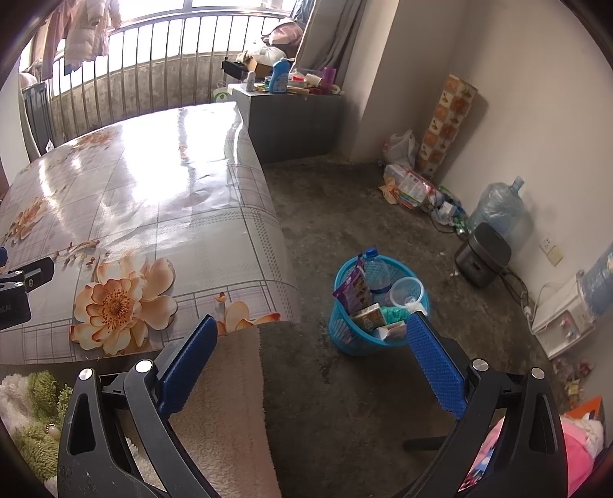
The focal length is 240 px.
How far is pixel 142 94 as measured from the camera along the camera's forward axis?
4.532 ft

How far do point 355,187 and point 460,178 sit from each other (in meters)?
0.78

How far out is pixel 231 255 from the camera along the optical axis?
209 millimetres

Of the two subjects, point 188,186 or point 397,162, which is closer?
point 188,186

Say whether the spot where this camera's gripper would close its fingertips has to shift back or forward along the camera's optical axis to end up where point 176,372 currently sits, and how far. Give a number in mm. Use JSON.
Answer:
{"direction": "back", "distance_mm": 64}

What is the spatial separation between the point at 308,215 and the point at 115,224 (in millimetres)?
825

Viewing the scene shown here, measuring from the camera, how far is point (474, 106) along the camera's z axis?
101.8 centimetres

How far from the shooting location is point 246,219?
0.25 m

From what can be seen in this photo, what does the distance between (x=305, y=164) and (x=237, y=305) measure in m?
1.22

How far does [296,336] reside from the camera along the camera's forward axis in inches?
25.47

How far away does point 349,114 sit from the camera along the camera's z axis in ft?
4.11

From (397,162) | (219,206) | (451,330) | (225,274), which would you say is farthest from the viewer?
(397,162)

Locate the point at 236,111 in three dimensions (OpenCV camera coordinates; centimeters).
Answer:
(-18.1, -33.3, 46.5)

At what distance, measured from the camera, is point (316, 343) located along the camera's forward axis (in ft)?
2.11

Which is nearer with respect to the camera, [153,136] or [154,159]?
[154,159]

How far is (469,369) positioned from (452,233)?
1309mm

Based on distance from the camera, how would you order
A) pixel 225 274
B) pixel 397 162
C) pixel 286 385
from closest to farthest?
pixel 225 274, pixel 286 385, pixel 397 162

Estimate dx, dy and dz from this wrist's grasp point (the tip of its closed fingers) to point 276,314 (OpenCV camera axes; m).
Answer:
(-0.032, 0.014, 0.056)

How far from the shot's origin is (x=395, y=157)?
4.420ft

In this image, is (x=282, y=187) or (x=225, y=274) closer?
(x=225, y=274)

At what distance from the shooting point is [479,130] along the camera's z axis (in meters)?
1.06

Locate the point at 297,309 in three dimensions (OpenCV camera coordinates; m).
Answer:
(-0.016, 0.054, 0.219)

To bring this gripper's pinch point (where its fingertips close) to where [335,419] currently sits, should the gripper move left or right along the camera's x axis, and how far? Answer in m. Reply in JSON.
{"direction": "right", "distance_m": 0.055}

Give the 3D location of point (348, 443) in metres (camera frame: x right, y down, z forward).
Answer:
(0.093, 0.504, 0.463)

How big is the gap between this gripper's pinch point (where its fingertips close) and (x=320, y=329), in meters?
0.58

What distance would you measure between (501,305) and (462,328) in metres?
0.38

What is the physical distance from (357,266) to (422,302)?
20.0 cm
